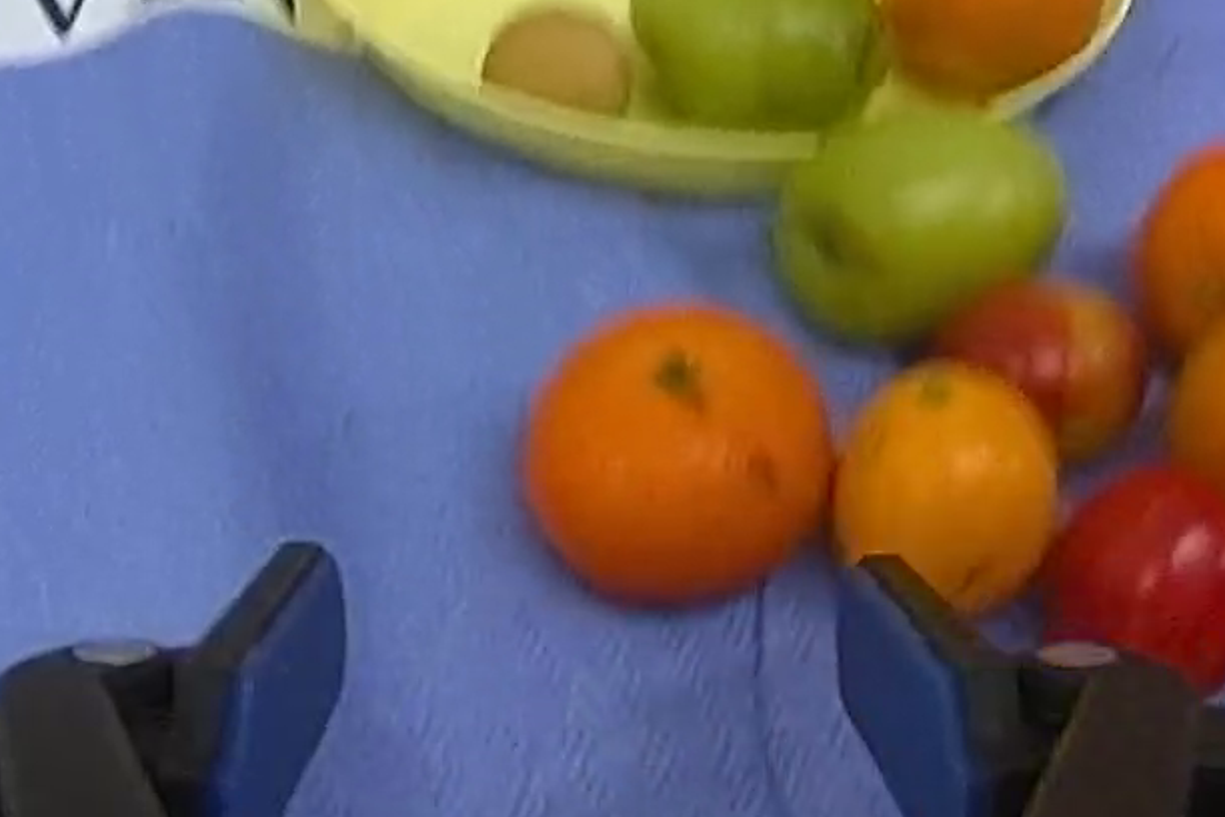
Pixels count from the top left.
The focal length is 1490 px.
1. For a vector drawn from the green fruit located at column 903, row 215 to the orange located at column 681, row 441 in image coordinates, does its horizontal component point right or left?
left
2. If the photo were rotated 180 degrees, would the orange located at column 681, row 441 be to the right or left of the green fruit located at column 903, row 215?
right
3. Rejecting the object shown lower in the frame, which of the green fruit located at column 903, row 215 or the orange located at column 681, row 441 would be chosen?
the green fruit
